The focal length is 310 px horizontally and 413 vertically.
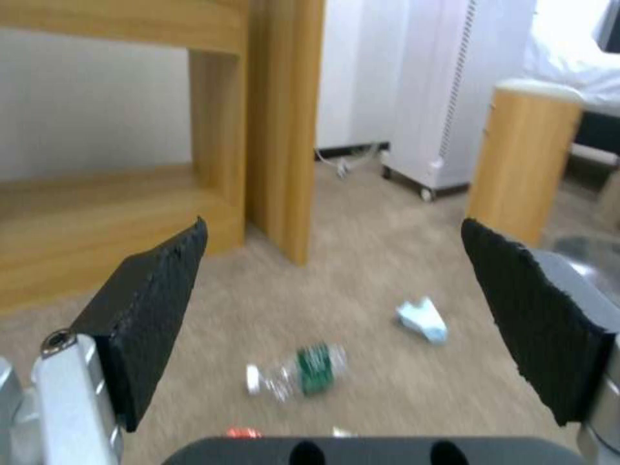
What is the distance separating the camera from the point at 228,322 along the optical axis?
55.2 centimetres

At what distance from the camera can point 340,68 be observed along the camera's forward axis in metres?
1.365

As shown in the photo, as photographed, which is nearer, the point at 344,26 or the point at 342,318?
the point at 342,318

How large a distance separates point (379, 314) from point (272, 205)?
32.4cm

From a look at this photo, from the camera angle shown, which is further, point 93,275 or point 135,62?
point 135,62

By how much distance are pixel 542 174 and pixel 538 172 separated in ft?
0.033

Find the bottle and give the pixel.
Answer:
(300, 374)

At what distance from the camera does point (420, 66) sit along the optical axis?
1121 mm

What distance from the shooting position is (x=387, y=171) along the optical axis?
1.320 m

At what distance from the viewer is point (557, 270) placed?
0.087m

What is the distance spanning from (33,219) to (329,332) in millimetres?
588

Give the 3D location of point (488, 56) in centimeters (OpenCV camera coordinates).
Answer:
(62.1, -46.3, 109.1)

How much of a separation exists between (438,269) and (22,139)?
109.1 cm

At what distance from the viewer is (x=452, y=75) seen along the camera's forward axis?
1.038 meters

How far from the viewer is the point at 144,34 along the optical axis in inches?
21.41

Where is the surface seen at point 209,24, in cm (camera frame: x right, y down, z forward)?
(-19.5, -29.8, 59.5)

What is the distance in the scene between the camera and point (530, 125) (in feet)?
2.672

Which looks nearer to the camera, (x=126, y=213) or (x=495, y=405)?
(x=495, y=405)
